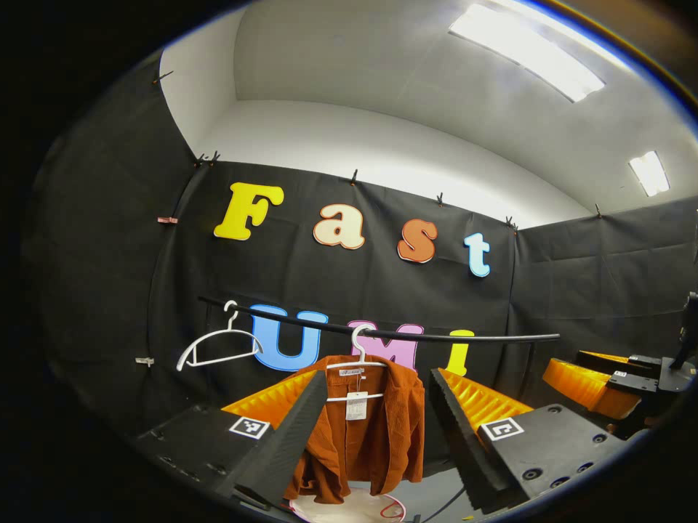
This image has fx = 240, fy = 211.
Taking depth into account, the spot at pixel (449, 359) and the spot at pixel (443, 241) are 67 cm apart.
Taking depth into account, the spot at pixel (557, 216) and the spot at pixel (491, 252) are 149 cm apart.
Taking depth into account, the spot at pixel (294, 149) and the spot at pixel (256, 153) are 31 cm apart.
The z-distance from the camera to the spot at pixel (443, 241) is 109 cm.
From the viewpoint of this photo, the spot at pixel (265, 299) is 90 cm away.
